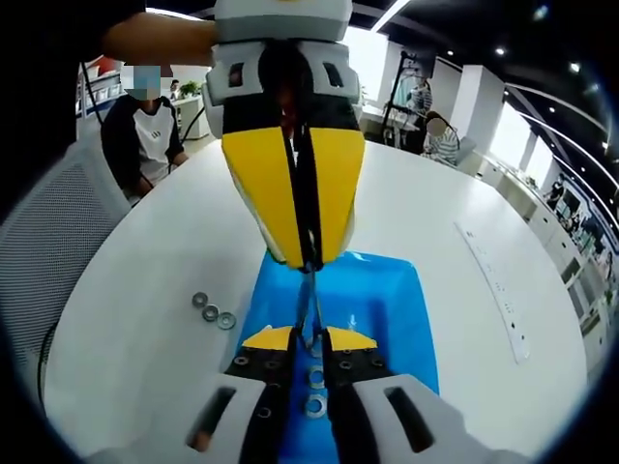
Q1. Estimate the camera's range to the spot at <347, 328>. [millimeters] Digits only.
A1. 161

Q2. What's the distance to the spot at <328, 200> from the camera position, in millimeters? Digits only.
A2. 63

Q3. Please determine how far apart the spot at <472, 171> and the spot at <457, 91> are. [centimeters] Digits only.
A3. 182

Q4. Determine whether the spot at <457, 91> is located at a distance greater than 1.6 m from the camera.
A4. Yes.

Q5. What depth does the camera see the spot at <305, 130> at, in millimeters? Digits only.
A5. 67

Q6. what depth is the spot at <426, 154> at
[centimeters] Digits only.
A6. 182

